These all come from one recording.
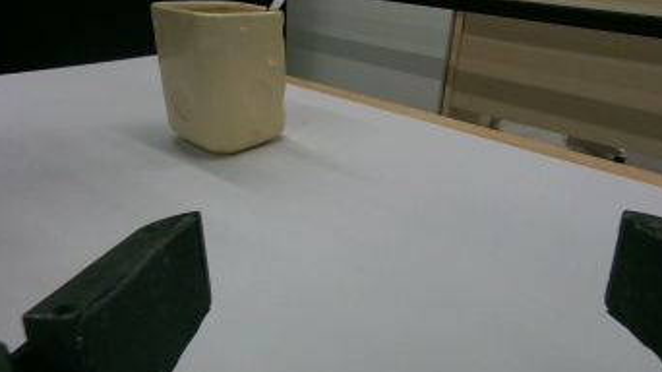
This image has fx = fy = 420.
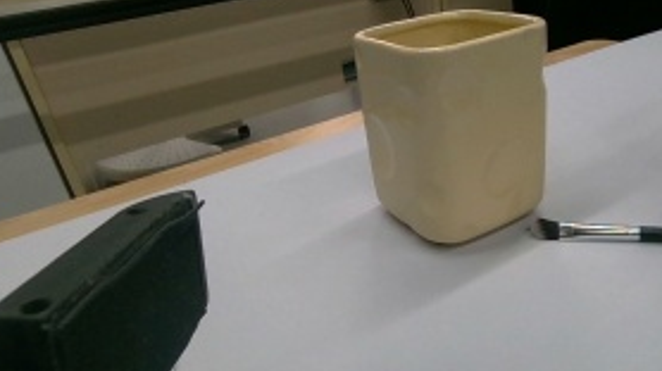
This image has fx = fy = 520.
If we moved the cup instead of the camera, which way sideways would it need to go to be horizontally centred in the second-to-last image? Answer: right
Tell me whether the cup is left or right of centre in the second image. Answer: right
